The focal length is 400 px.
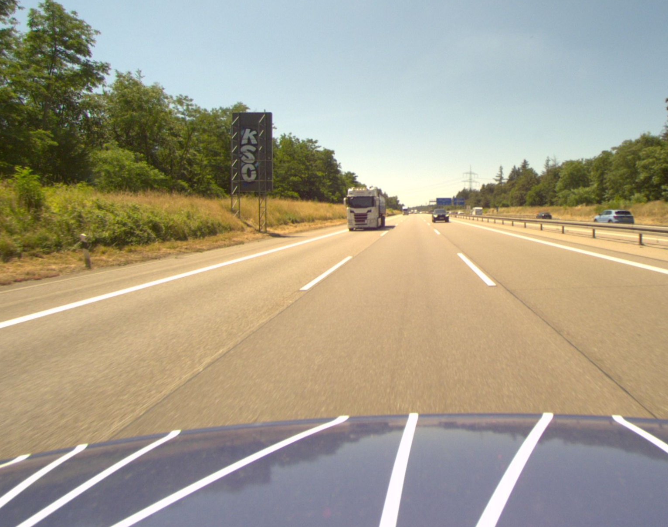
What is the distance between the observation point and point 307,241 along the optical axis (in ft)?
77.3

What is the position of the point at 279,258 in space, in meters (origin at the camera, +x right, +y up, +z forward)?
(-1.84, 0.24, 15.53)

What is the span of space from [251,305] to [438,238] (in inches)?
621

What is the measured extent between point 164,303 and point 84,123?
44.7 metres

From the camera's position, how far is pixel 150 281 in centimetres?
1169

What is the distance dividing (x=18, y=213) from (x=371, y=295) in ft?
43.6

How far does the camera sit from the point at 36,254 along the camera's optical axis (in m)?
14.5

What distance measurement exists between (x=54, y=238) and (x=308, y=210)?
32911 millimetres

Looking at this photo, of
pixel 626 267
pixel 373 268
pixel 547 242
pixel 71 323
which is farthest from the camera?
pixel 547 242

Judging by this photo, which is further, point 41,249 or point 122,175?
point 122,175

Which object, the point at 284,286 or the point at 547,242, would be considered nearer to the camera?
the point at 284,286

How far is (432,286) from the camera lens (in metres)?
8.38

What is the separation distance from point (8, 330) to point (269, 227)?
26.2m

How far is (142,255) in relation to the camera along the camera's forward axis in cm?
1697

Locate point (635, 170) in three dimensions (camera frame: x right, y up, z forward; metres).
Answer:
(52.60, 15.70, 58.99)

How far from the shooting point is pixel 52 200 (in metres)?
17.6

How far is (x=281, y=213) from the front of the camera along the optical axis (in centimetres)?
4025

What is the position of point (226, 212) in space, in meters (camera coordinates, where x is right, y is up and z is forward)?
(-6.66, 3.48, 27.83)

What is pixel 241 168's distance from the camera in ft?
103

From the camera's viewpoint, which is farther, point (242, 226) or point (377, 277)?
point (242, 226)

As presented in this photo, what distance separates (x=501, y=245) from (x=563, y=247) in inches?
104

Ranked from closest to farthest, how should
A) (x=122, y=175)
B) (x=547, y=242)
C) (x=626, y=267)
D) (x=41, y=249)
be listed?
(x=626, y=267), (x=41, y=249), (x=547, y=242), (x=122, y=175)

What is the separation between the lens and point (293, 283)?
9.97m
